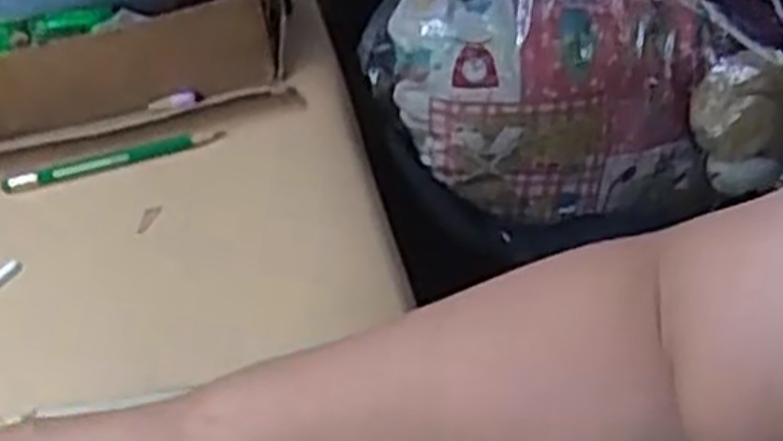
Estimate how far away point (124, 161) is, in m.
0.57
